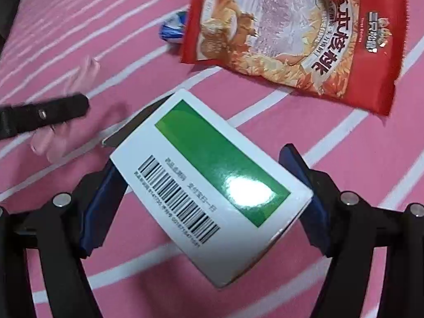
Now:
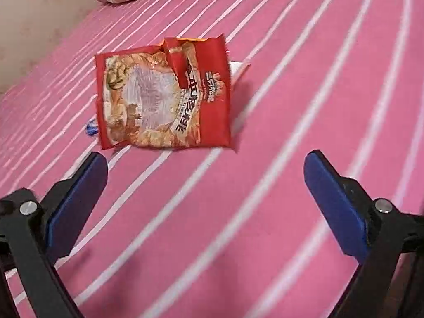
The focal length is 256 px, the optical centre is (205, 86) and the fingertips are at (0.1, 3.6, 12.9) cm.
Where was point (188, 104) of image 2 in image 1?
[333, 41]
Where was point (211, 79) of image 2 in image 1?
[375, 22]
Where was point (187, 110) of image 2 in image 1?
[332, 48]
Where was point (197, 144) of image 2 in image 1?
[335, 97]
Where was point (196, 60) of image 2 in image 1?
out of view
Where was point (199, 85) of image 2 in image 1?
[355, 23]
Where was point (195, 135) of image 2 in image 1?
[340, 84]
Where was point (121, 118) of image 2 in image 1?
[228, 27]
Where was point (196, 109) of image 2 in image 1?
[348, 52]
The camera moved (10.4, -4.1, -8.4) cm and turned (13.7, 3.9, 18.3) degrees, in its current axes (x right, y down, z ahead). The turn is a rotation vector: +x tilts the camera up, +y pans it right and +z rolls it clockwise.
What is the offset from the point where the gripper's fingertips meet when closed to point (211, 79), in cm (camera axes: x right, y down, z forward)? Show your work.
Same point in image 1: (375, 22)
Lens distortion: too large to triangulate
Depth by eye ≈ 27.2 cm
Right of the camera = (x − centre x) × depth / focal length = (211 − 205) × 27.2 / 256 = 0.6 cm
Down from the camera = (y − centre y) × depth / focal length = (79 − 86) × 27.2 / 256 = -0.7 cm
Offset = (right, down, depth) − fingertips = (0.6, -0.7, 27.2) − (0.1, 3.6, 12.9) = (0.5, -4.3, 14.3) cm
Between the fingers? no
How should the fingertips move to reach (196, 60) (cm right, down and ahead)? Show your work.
Same point in image 1: out of view, so can't triangulate
Depth by eye ≈ 28.6 cm
Right of the camera = (x − centre x) × depth / focal length = (196 − 205) × 28.6 / 256 = -1.0 cm
Down from the camera = (y − centre y) × depth / focal length = (60 − 86) × 28.6 / 256 = -2.9 cm
Offset = (right, down, depth) − fingertips = (-1.0, -2.9, 28.6) − (0.1, 3.6, 12.9) = (-1.1, -6.5, 15.7) cm
Between the fingers? no
